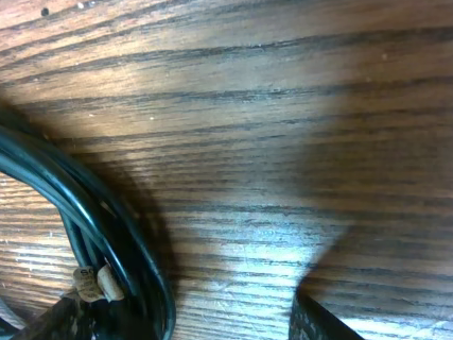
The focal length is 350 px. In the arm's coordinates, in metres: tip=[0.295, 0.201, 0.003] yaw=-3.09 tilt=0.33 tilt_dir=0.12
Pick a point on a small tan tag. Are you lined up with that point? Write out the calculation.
Small tan tag: pixel (91, 282)
Spot straight below the gripper: (208, 282)
Offset right in the picture ≈ -0.032 m
Offset up in the picture ≈ 0.003 m
Picture right, in the arm's axes = (cos(yaw), sin(yaw)) = (cos(-3.09), sin(-3.09)) = (-0.999, -0.052)
Picture up, in the arm's axes = (-sin(yaw), cos(yaw)) = (0.052, -0.999)
Move = offset right × picture right + offset up × picture up = -0.032 × (-0.999, -0.052) + 0.003 × (0.052, -0.999) = (0.032, -0.001) m
New position = tip + move = (0.295, 0.201) + (0.032, -0.001) = (0.327, 0.200) m
Distance to move = √(0.032² + (-0.001)²) = 0.032 m
Lined up (within 0.02 m)? 0.032 ≥ 0.02, so no
